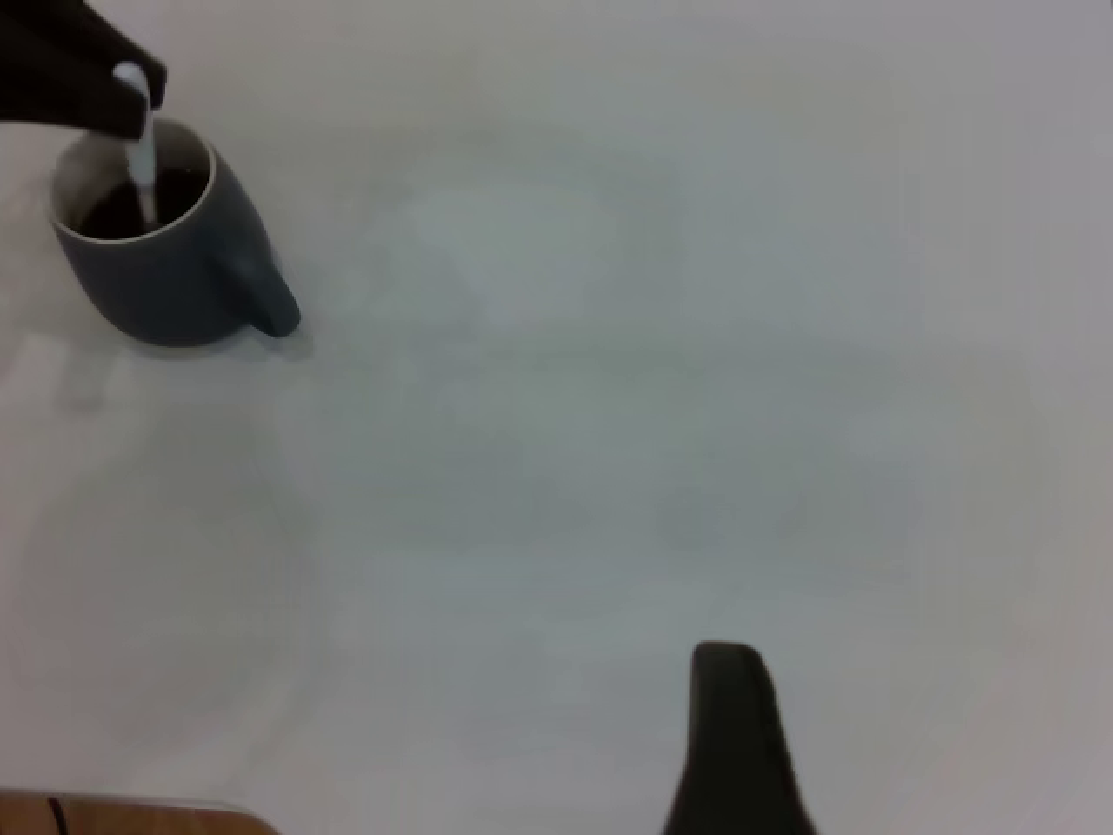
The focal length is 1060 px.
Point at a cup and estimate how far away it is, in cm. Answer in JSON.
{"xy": [195, 279], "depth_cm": 51.0}
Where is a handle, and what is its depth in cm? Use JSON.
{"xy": [261, 294], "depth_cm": 52.3}
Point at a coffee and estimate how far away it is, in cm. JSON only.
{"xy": [113, 218], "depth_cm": 53.0}
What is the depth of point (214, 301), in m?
0.53
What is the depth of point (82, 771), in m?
0.45
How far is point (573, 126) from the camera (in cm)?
62.7
